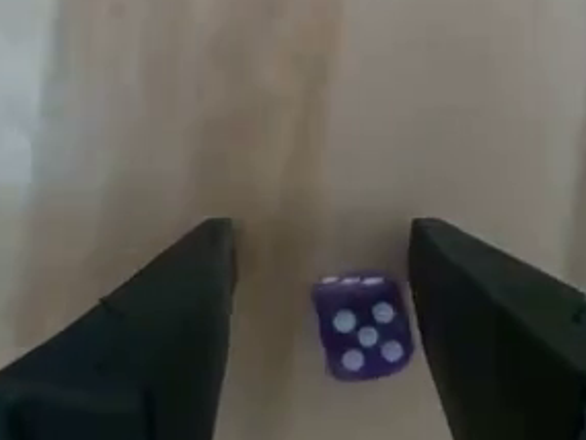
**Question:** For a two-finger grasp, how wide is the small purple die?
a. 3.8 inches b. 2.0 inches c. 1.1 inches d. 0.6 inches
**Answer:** d

